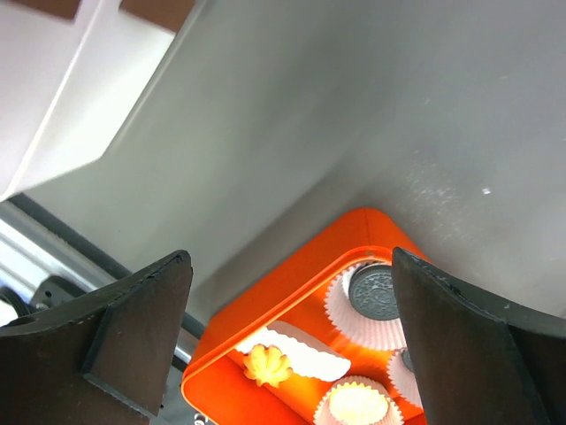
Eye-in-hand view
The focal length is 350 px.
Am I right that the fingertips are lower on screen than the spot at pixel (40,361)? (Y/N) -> N.
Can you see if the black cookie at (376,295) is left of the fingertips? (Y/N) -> N
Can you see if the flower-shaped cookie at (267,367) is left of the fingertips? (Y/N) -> Y
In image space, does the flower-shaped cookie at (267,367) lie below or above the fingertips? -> Below.
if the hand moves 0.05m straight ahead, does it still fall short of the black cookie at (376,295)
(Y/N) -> N
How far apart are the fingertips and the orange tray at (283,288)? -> Approximately 72mm.
